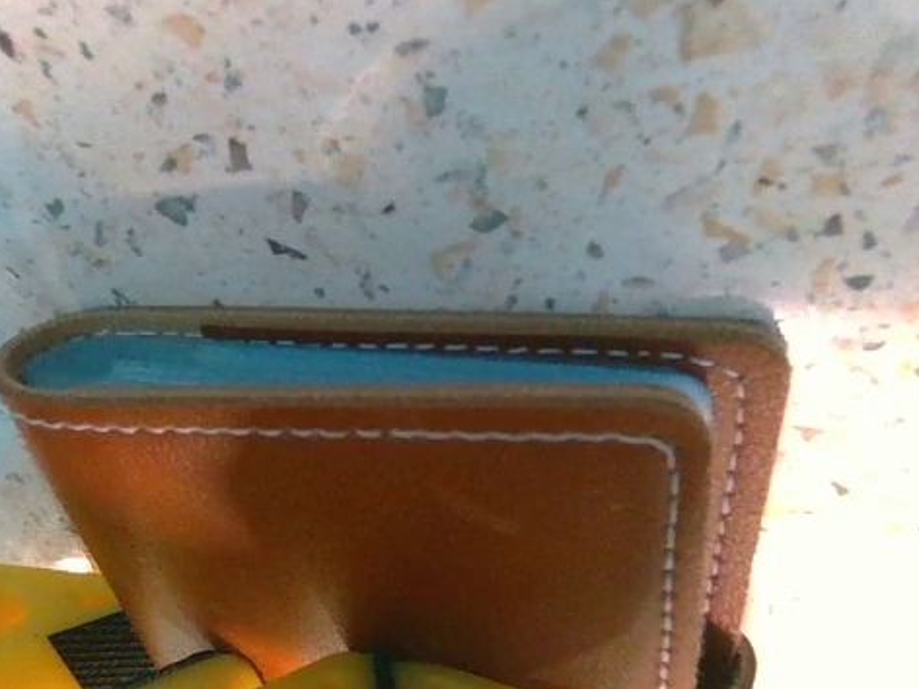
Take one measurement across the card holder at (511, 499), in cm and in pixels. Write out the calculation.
True size ≈ 7.5 cm
Edges: (31, 449), (751, 543)
Apparent size = sqrt((751 - 31)^2 + (543 - 449)^2) = 726 px
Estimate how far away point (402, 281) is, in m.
0.08
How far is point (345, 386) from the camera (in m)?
0.07
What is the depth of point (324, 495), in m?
0.07
